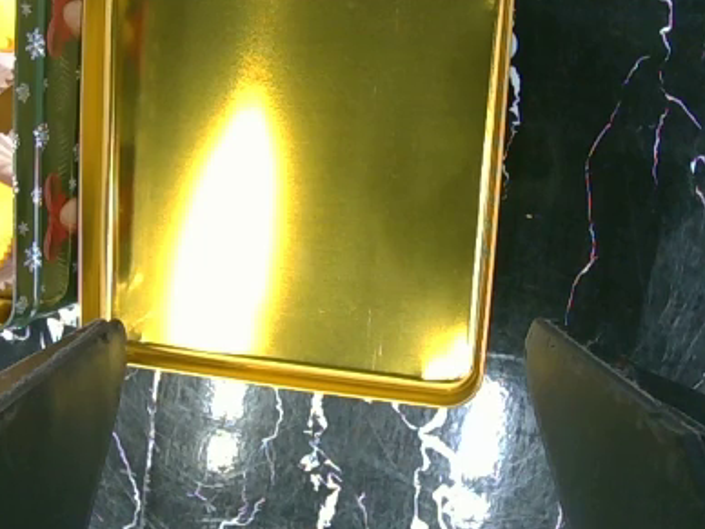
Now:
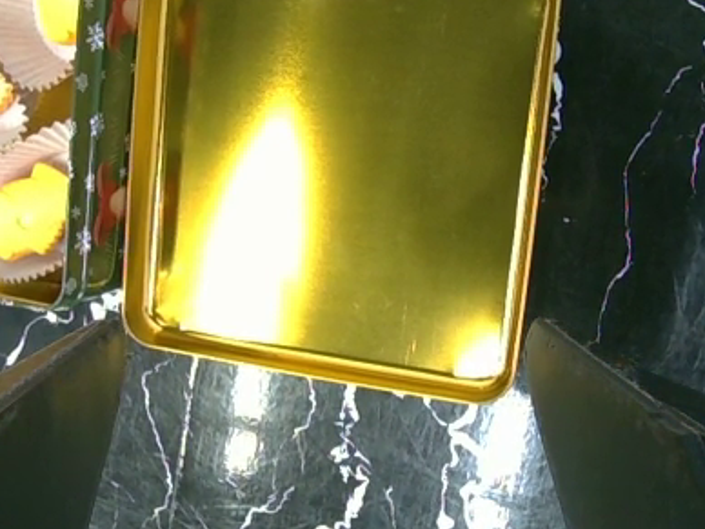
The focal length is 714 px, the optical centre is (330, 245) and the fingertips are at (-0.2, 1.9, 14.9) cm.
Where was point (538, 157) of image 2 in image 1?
[498, 153]
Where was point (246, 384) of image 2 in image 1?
[210, 396]
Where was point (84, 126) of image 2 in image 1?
[28, 137]
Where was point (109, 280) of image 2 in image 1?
[64, 296]
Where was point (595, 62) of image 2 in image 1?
[551, 55]
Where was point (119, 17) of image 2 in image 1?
[60, 22]
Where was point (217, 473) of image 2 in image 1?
[185, 487]
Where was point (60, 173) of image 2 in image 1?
[7, 187]
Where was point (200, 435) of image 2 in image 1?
[166, 449]
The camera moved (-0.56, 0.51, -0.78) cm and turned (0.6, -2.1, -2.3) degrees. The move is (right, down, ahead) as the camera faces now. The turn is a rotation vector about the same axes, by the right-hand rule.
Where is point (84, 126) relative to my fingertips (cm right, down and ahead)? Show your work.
Match in image 1: (28, 137)
Lens distortion: small
With the camera's turn undone = (28, 137) rotated by (-0.6, 2.1, 2.3) degrees = (63, 135)
Parallax in x = 63 - 84 = -21 px
Pixels from centre = 63 - 330 = -267 px
Depth = (focal length * move right - pixels from centre * move ahead) / parallax = (714 * (-0.56) - (-267) * (-0.78)) / (-21) = (-399.84 - 208.26) / (-21) = -608.1 / (-21) = 29.0 cm
Right of the camera = (x - centre x) * depth / focal length = (84 - 330) * 29.0 / 714 = -10.0 cm
Down from the camera = (y - centre y) * depth / focal length = (126 - 245) * 29.0 / 714 = -4.8 cm
Offset = (right, down, depth) - fingertips = (-10.0, -4.8, 29.0) - (-0.2, 1.9, 14.9) = (-9.8, -6.7, 14.1) cm
Is that point where the fingertips would close? no
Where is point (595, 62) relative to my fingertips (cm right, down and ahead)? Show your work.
Match in image 1: (551, 55)
Lens distortion: small
With the camera's turn undone = (551, 55) rotated by (-0.6, 2.1, 2.3) degrees = (587, 70)
Parallax in x = 587 - 595 = -8 px, too small to triangulate
Depth by eye ~ 27.0 cm
Right of the camera = (x - centre x) * depth / focal length = (595 - 330) * 27.0 / 714 = 10.0 cm
Down from the camera = (y - centre y) * depth / focal length = (62 - 245) * 27.0 / 714 = -6.9 cm
Offset = (right, down, depth) - fingertips = (10.0, -6.9, 27.0) - (-0.2, 1.9, 14.9) = (10.2, -8.8, 12.1) cm
Is that point where the fingertips would close? no
